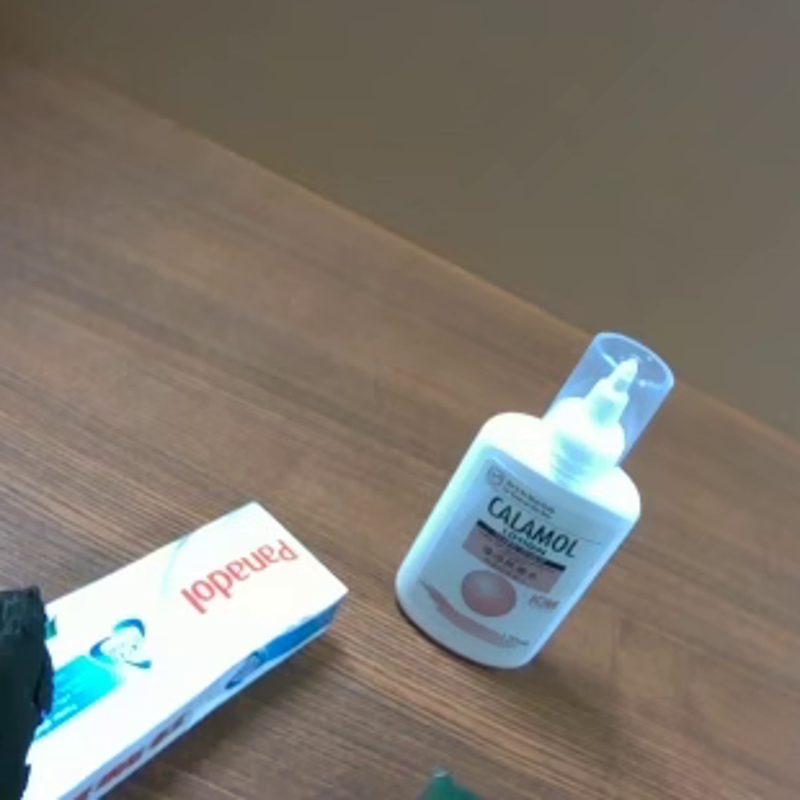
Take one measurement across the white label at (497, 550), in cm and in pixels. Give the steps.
Real size ≈ 5.0 cm
Endpoints: (450, 524), (572, 592)
Apparent size = √((572 - 450)² + (592 - 524)²) = 140 px
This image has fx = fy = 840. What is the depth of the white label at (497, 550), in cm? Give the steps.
Distance from the camera = focal length × real size / apparent size = 840 × 5.0 / 140 = 30.0 cm
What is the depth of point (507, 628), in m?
0.311
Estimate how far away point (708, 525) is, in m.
0.482
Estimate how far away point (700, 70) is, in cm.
53.9
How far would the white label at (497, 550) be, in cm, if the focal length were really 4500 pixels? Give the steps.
Distance from the camera = focal length × real size / apparent size = 4500 × 5.0 / 140 = 160.7 cm
